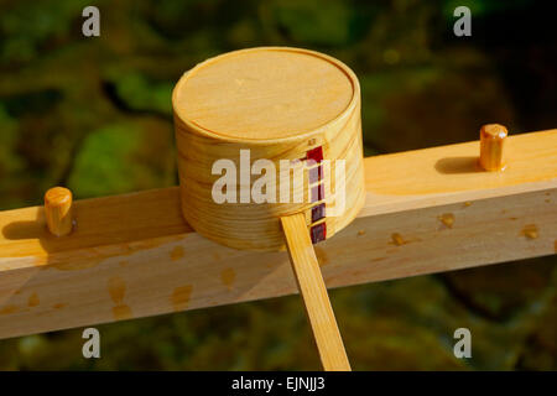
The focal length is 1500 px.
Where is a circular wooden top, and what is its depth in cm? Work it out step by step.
Position in the image: (264, 94)
Opposite edges: (172, 99), (355, 87)
Apparent size = √((355 - 172)² + (99 - 87)²) = 183 px
Physical size ≈ 9.3 cm
Distance from the camera = focal length × physical size / apparent size = 1500 × 9.3 / 183 = 76.2 cm
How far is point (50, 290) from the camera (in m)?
0.779
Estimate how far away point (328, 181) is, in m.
0.749
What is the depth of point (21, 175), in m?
1.017
